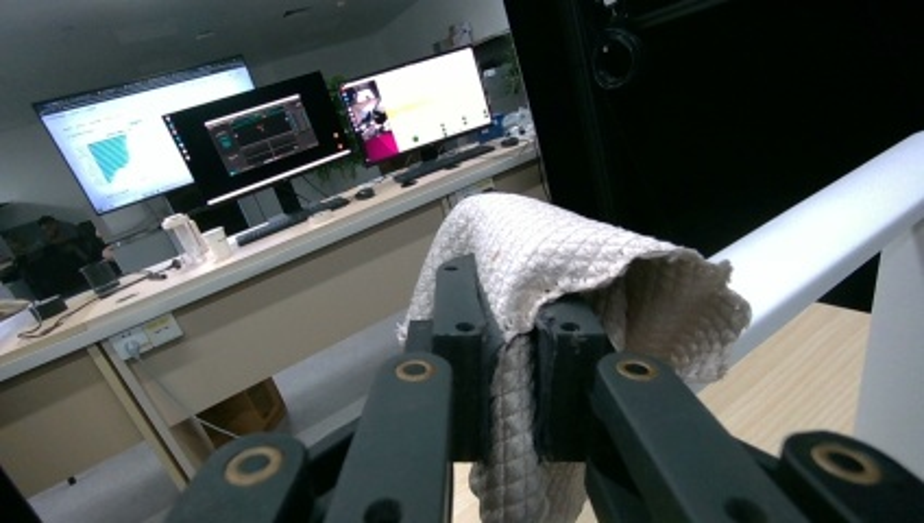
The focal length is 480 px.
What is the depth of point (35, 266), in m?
3.871
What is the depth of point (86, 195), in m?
3.863
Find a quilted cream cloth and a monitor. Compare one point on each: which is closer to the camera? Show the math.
Quilted cream cloth: pixel (550, 253), depth ~ 9.3 cm
Monitor: pixel (103, 125), depth ~ 361.2 cm
Comparison: 9.3 < 361.2
Closer: quilted cream cloth
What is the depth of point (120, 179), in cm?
375.3
